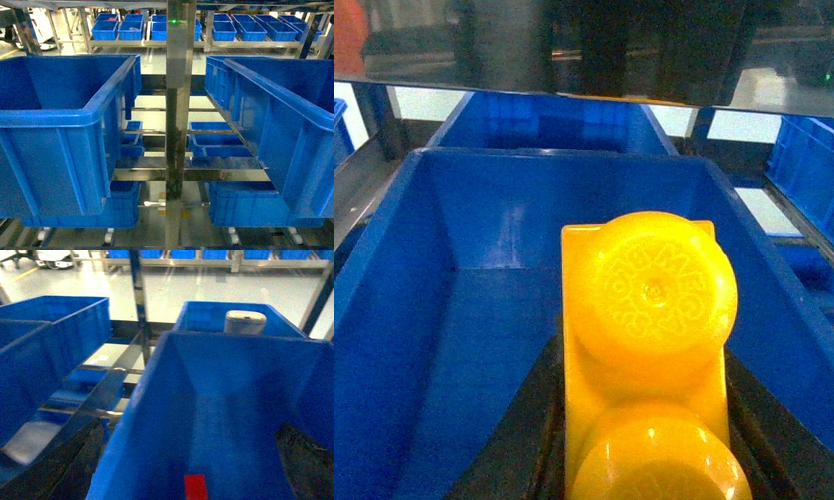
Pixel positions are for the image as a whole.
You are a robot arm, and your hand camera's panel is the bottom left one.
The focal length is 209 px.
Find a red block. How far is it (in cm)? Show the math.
Location: (196, 487)
Edges: (184, 487), (206, 487)
Apparent span = 206 - 184 = 22 px
Physical span ≈ 3.2 cm
Distance from the camera = focal length * physical span / apparent span = 209 * 3.2 / 22 = 30.4 cm
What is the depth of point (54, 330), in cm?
54.2
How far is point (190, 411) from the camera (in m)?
0.502
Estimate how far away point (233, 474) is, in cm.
37.8
